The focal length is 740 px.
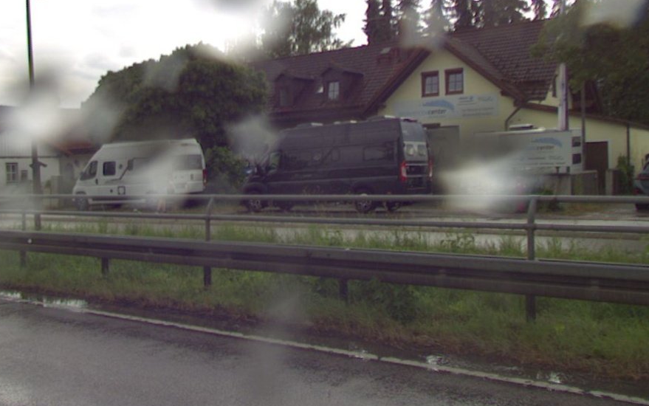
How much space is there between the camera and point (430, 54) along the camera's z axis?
34.9m

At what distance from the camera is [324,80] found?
38.2 m

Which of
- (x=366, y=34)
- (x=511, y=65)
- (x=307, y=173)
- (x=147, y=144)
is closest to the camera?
(x=307, y=173)

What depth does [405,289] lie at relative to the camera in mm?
7417

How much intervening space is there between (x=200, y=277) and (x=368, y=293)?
100 inches

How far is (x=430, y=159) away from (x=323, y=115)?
14.8 m

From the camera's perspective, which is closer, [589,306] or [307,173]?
[589,306]

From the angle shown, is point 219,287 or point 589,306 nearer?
point 589,306

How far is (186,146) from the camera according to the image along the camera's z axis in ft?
88.1

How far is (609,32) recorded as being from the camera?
769 inches

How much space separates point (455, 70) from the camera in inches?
1356

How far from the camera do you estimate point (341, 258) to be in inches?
308

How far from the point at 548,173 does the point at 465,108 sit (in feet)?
37.8

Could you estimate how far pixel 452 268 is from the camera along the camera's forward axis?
23.6 feet

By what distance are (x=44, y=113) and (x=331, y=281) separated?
55.5 m

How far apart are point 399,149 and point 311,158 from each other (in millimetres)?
2883

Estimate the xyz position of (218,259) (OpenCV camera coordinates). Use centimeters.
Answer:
(-126, 65, 864)

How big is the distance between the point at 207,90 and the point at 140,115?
3.03m

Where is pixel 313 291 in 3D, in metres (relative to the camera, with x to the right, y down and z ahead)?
(-0.15, 0.99, 8.58)

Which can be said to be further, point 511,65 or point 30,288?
point 511,65

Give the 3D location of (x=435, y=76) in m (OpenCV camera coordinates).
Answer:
(5.04, -5.71, 35.03)

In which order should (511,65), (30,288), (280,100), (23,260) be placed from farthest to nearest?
(280,100) > (511,65) > (23,260) > (30,288)

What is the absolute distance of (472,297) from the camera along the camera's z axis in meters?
8.32
